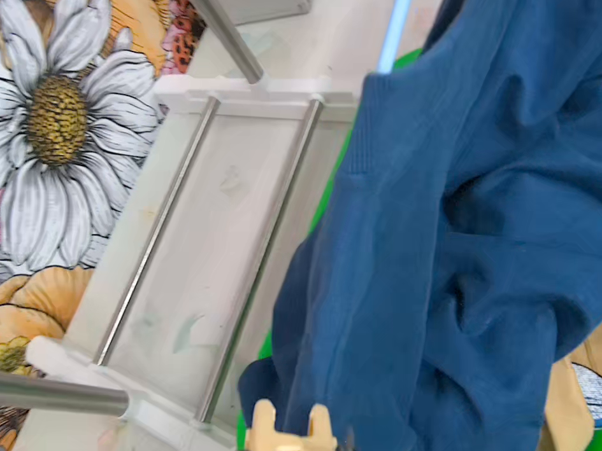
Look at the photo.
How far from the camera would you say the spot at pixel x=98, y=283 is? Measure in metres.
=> 0.585
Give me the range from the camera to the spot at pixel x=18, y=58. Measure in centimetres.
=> 49.1
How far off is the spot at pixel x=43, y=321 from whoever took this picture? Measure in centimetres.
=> 56.1
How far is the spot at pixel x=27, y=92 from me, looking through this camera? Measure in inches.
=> 19.9
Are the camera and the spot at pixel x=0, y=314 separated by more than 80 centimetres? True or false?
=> False.
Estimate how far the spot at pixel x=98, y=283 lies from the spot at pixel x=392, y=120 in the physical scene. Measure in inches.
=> 22.3
